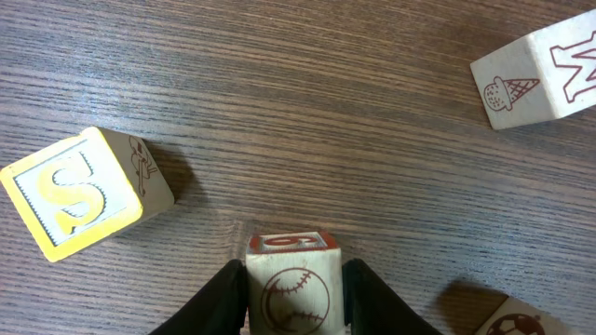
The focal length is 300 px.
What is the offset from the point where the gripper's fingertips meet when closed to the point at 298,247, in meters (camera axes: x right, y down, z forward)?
(0.001, -0.008, 0.002)

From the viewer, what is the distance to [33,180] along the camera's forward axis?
0.276ft

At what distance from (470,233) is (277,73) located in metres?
0.11

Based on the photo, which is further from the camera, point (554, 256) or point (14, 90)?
point (554, 256)

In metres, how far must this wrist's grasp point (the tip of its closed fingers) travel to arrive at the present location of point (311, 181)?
0.04

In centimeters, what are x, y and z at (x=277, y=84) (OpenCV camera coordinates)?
(-0.9, -3.4, 12.2)

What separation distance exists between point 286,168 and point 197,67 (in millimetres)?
53

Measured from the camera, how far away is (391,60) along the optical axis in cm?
12.6

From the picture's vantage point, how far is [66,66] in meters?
0.11

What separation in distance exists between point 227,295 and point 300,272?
26 millimetres

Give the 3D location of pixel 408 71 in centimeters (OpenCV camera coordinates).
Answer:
(4.6, -4.1, 12.7)

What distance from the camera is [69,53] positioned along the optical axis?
0.375 ft

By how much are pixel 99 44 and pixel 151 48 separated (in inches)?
0.77

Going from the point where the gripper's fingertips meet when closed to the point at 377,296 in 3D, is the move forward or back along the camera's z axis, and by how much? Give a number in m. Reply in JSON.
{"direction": "back", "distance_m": 0.027}

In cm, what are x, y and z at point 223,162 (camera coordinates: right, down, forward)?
(-3.0, -0.2, 11.9)

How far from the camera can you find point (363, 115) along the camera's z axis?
0.12 metres

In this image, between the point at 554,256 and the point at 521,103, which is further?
the point at 554,256

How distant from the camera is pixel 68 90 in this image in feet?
0.37

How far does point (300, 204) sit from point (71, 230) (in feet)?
0.25

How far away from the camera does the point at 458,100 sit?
129 mm

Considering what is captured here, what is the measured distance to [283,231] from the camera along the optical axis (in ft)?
0.40

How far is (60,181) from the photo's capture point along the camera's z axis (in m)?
0.09

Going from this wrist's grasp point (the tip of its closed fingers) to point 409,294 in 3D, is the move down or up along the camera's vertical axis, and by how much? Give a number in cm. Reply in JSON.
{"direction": "down", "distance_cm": 1.9}

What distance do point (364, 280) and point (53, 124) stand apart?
0.12 metres
